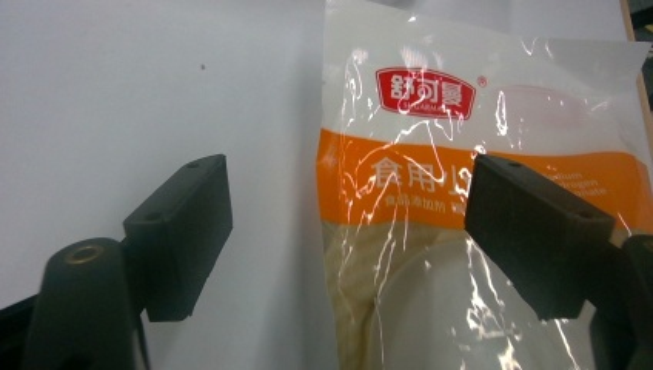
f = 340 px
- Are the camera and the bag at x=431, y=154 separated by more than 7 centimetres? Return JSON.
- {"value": true}
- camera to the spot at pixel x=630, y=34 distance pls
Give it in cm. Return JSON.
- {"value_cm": 21.3}
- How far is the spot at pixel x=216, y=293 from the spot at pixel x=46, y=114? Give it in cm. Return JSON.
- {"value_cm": 11.9}
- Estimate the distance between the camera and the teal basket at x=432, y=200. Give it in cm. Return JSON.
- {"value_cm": null}
